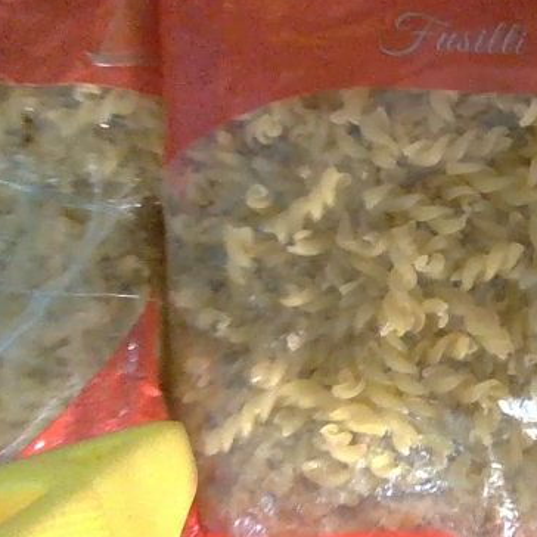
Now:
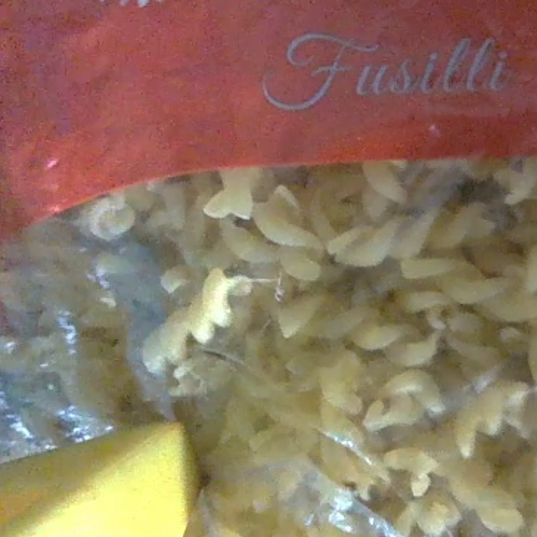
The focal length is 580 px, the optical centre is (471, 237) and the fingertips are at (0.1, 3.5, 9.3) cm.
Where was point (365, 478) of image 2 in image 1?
[409, 317]
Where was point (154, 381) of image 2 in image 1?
[280, 246]
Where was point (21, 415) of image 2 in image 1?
[189, 274]
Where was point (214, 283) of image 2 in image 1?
[329, 176]
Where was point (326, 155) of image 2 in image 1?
[412, 84]
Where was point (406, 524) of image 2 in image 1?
[438, 352]
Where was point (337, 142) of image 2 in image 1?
[419, 77]
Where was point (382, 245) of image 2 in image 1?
[438, 152]
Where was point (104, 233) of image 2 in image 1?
[263, 138]
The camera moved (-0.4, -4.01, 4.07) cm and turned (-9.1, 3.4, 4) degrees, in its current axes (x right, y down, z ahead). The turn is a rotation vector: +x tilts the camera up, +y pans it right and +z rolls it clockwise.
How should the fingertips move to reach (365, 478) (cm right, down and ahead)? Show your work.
Match in image 1: (409, 317)
Lens distortion: small
Without the rotation = (409, 317) rotated by (9.1, -3.4, -4) degrees = (377, 230)
Disparity in y = 230 − 478 = -248 px
Pixels from centre = 230 − 237 = -7 px
Depth = (focal length × move down − pixels from centre × move ahead) / disparity = (580 × (-4.01) − (-7) × 4.07) / (-248) = (-2325.8 − (-28.49)) / (-248) = -2297.31 / (-248) = 9.3 cm
Right of the camera = (x − centre x) × depth / focal length = (365 − 471) × 9.3 / 580 = -1.7 cm
Down from the camera = (y − centre y) × depth / focal length = (478 − 237) × 9.3 / 580 = 3.9 cm
From the fingertips = (right, down, depth) − fingertips = (-1.7, 3.9, 9.3) − (0.1, 3.5, 9.3) = (-1.8, 0.4, 0.0) cm
Between the fingers? yes
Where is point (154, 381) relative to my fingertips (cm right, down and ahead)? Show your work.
Match in image 1: (280, 246)
Lens distortion: small
Without the rotation = (280, 246) rotated by (9.1, -3.4, -4) degrees = (237, 168)
Disparity in y = 168 − 381 = -213 px
Pixels from centre = 168 − 237 = -69 px
Depth = (focal length × move down − pixels from centre × move ahead) / disparity = (580 × (-4.01) − (-69) × 4.07) / (-213) = (-2325.8 − (-280.83)) / (-213) = -2044.97 / (-213) = 9.6 cm
Right of the camera = (x − centre x) × depth / focal length = (154 − 471) × 9.6 / 580 = -5.2 cm
Down from the camera = (y − centre y) × depth / focal length = (381 − 237) × 9.6 / 580 = 2.4 cm
From the fingertips = (right, down, depth) − fingertips = (-5.2, 2.4, 9.6) − (0.1, 3.5, 9.3) = (-5.3, -1.1, 0.3) cm
Between the fingers? no
